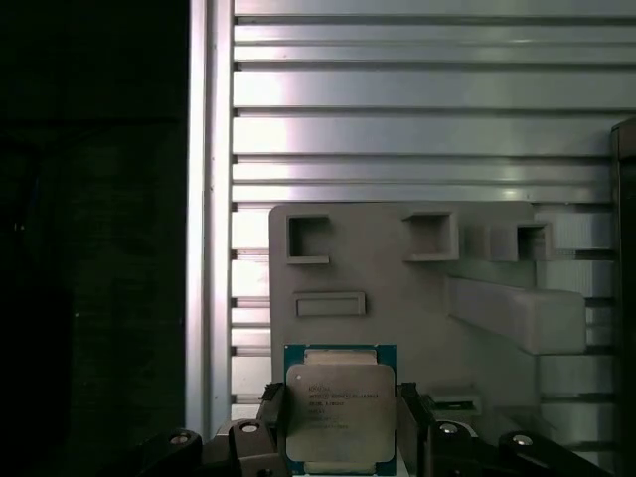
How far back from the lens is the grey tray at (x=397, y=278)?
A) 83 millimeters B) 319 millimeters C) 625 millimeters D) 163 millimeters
B
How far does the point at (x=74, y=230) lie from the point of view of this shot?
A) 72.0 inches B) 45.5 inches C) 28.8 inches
B
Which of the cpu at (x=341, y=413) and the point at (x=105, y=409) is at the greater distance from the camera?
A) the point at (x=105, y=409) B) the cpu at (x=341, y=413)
A
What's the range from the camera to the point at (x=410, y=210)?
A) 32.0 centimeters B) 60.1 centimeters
A
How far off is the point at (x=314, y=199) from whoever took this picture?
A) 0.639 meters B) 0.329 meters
B
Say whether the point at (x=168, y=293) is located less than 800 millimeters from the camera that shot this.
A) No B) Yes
A
